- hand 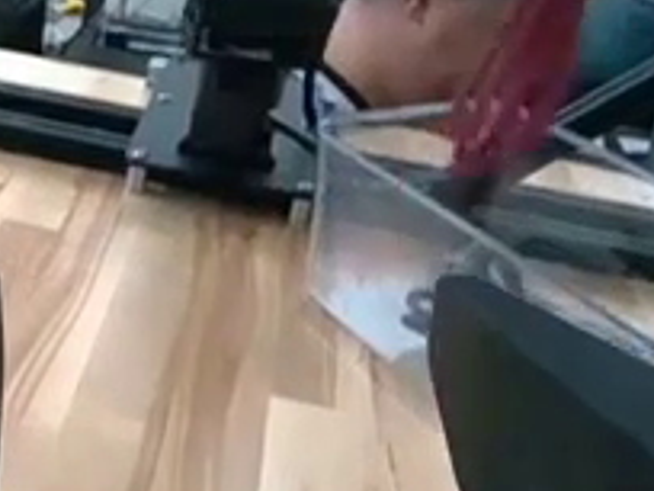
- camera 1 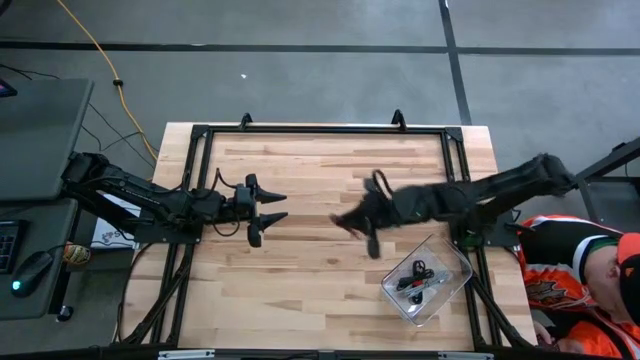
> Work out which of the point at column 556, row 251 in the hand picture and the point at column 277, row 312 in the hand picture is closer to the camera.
point at column 277, row 312 in the hand picture
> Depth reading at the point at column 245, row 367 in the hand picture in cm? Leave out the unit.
52.5
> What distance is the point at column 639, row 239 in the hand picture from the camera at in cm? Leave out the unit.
69.8
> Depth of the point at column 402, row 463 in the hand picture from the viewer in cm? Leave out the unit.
49.0
